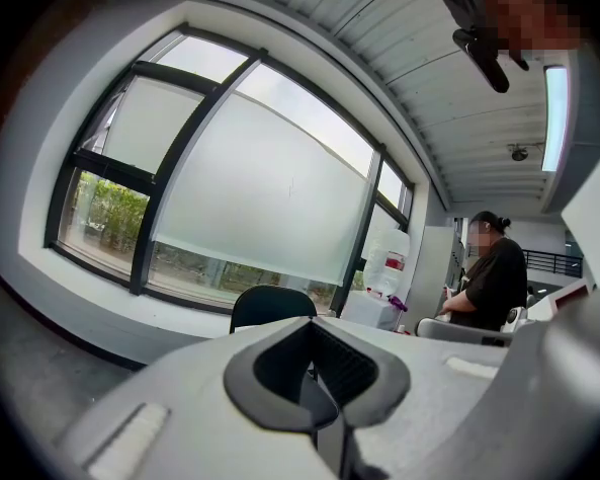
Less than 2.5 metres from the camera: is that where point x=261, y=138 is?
yes
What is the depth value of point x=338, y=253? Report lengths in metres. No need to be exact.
about 1.45 metres
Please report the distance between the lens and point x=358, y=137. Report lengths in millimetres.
about 1468 millimetres
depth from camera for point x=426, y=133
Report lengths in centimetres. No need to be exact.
about 130 centimetres
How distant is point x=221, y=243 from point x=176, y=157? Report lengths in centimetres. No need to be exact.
about 62 centimetres
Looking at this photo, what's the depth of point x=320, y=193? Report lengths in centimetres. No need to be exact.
about 130 centimetres
